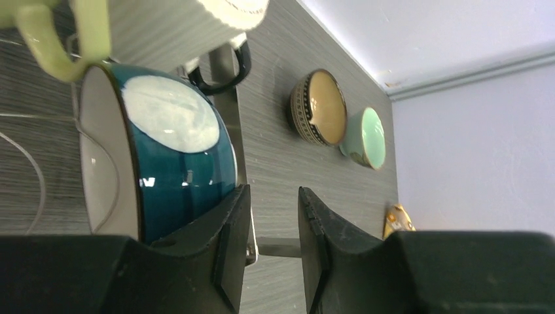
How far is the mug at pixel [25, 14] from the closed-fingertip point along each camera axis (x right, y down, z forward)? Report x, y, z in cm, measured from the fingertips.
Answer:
(-12.5, -9.1, -0.7)
